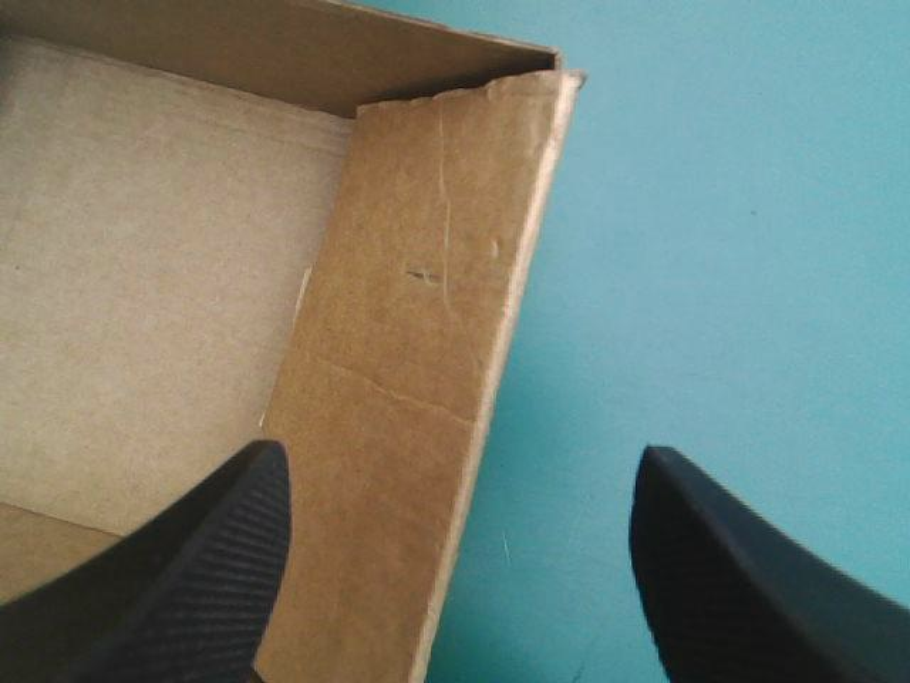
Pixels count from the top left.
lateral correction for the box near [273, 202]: left
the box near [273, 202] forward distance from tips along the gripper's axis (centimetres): 15
